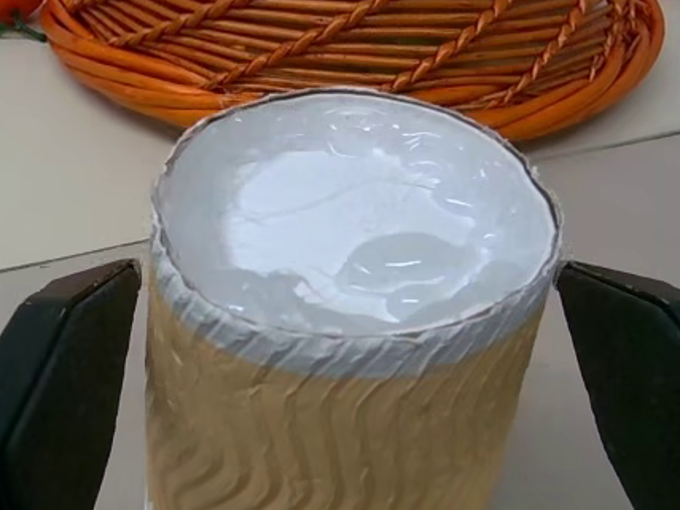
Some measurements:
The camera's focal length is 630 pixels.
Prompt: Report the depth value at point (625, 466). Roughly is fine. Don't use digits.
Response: eighty-six millimetres

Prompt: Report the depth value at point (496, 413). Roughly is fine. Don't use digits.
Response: eighty-four millimetres

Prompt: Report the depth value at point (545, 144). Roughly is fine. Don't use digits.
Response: two hundred forty-three millimetres

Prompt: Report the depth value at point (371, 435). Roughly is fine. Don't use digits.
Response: seventy-four millimetres

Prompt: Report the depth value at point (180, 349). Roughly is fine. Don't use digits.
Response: seventy-four millimetres

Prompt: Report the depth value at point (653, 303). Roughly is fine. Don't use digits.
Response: eighty-one millimetres

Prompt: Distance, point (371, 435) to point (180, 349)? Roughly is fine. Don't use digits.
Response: twenty-five millimetres

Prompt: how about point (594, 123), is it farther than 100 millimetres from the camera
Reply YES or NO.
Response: YES

